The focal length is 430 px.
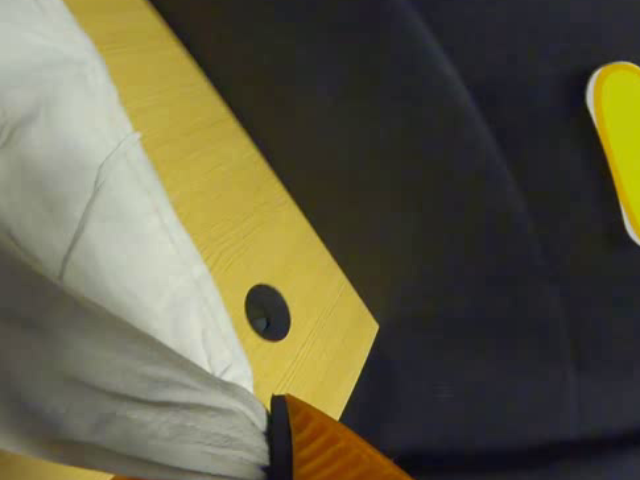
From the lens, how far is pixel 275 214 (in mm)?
428

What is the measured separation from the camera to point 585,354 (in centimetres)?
36.1

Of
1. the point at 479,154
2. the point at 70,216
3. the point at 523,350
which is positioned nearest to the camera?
the point at 70,216

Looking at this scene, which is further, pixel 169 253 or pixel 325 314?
pixel 325 314

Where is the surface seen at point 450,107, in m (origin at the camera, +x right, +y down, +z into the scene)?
(0.101, -0.109, 0.291)

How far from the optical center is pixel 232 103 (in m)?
0.407

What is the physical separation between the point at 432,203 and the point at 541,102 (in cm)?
14.0

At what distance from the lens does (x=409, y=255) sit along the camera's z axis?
41.1cm

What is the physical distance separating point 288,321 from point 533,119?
28.1 centimetres

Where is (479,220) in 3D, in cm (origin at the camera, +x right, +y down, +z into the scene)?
(13.7, -1.6, 34.2)

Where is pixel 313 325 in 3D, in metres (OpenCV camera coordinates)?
(-0.005, 0.096, 0.410)

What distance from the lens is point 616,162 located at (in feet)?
0.728

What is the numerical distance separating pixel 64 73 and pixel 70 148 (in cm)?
7.7

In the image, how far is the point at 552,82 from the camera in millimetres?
241

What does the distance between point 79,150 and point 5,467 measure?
0.772 feet

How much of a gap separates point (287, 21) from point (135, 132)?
0.163 m

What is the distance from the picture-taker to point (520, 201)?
31.1 cm

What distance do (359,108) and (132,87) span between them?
0.198 m

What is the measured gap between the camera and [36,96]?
0.229m

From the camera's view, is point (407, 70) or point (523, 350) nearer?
point (407, 70)

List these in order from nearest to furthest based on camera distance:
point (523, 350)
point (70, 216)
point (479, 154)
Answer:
point (70, 216) < point (479, 154) < point (523, 350)

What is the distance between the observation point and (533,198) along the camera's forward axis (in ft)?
0.997

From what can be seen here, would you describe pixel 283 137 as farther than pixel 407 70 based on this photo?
Yes
